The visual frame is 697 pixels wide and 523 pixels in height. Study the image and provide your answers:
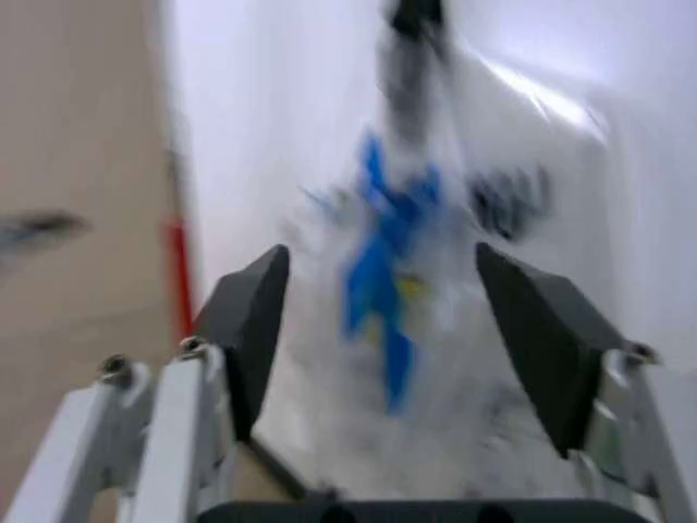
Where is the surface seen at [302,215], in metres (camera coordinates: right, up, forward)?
(-0.074, 0.064, 0.615)

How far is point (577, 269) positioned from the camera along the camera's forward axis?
0.271 meters

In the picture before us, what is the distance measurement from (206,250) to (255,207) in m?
0.376

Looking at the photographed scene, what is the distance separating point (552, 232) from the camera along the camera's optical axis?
281 mm

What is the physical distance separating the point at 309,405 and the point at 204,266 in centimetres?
57.3

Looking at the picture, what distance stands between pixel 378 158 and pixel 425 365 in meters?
0.181

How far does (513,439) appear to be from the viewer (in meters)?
0.326

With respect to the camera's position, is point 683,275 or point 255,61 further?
point 255,61

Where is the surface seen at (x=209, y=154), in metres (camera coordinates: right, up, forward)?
(-0.364, 0.223, 0.949)

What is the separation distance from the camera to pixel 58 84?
1.669 m

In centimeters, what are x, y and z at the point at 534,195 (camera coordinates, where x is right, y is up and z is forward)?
(15.7, 4.3, 28.9)

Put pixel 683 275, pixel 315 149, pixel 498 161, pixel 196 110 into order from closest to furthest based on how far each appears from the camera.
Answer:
pixel 683 275 → pixel 498 161 → pixel 315 149 → pixel 196 110

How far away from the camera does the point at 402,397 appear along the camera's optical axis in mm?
392

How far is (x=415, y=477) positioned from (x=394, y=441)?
0.036m

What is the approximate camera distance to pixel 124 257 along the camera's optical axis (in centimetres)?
182.8

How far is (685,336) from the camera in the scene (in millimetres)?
245

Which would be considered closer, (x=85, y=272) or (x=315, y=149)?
(x=315, y=149)

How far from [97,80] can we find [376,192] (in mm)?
1983

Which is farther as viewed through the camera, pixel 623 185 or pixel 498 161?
pixel 498 161

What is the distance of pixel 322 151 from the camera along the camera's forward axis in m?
0.550

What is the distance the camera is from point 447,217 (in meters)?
0.363

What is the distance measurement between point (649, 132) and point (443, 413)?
249 mm

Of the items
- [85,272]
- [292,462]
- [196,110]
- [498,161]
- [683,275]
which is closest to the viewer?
[683,275]
